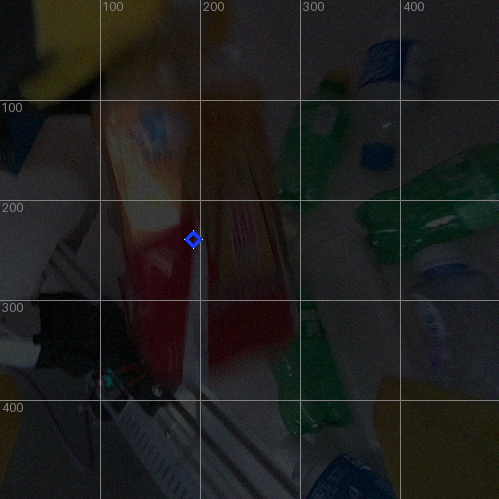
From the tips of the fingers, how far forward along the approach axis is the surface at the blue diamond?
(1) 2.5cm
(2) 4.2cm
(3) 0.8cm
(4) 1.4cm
(2) 4.2cm
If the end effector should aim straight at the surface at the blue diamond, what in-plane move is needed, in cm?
0.1cm to the left, 2.0cm up
